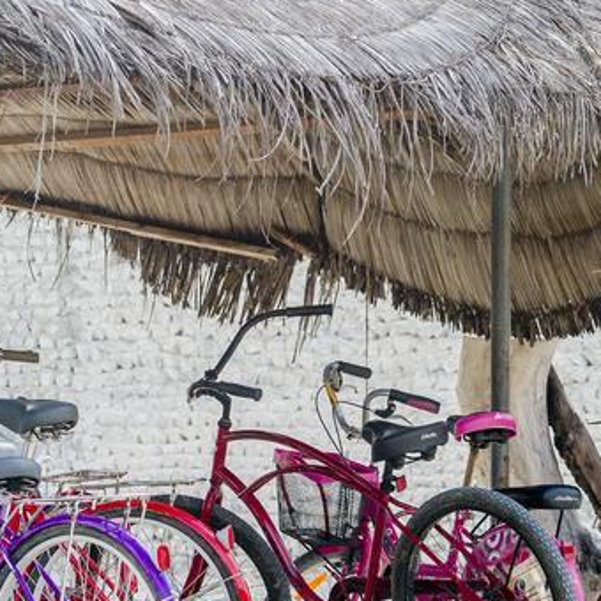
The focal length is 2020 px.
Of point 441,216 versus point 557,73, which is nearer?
point 557,73

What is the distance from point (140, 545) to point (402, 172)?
112 inches

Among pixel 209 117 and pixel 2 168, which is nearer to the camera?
pixel 209 117

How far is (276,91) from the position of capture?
4990mm

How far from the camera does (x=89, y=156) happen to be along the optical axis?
296 inches

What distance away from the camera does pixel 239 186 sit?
24.9 ft

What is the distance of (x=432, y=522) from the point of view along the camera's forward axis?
18.8ft

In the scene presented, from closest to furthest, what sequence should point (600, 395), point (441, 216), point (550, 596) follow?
point (550, 596) < point (441, 216) < point (600, 395)

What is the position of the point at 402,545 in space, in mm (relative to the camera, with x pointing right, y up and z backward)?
(290, -699, -5808)

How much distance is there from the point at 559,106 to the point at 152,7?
4.32ft

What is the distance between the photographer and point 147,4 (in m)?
5.00

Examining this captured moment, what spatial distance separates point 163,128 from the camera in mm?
4654

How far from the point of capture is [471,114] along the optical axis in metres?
5.38

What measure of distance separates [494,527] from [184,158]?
2279 mm

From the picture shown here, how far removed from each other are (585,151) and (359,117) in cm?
99

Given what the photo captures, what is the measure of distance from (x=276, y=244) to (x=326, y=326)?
11.5 feet

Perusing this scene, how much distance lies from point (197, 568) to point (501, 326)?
154 cm

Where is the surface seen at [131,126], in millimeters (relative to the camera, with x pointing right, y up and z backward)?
(-564, 582, -6715)

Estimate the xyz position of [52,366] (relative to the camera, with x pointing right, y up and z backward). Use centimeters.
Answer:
(-144, -38, -1163)

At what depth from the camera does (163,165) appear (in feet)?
24.5

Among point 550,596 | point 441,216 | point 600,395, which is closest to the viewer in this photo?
point 550,596

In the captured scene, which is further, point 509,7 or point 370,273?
point 370,273

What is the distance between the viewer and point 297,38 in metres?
5.22
